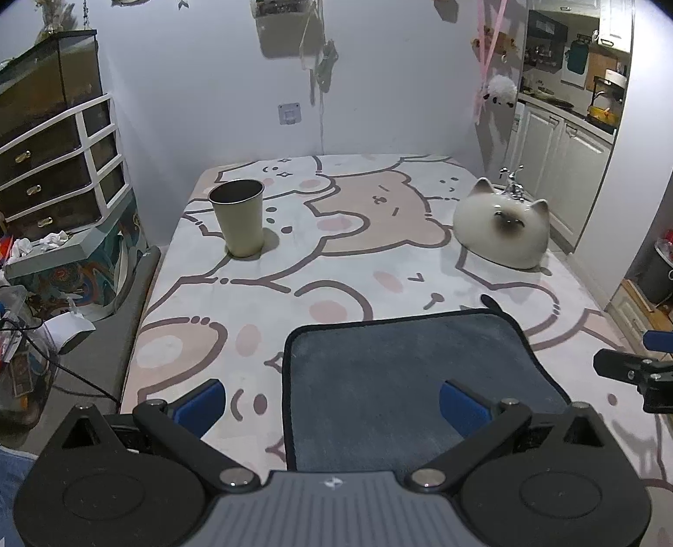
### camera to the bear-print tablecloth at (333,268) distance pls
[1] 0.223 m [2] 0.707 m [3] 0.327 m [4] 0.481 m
[4] 0.481 m

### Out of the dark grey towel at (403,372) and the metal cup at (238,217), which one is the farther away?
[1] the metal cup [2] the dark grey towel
[1] the metal cup

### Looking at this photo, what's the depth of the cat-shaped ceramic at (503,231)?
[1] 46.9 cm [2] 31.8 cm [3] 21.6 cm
[1] 46.9 cm

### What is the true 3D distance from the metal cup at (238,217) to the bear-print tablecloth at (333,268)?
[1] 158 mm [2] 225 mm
[1] 158 mm

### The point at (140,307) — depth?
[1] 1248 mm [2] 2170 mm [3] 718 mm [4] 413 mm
[3] 718 mm

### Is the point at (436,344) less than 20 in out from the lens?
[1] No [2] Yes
[2] Yes

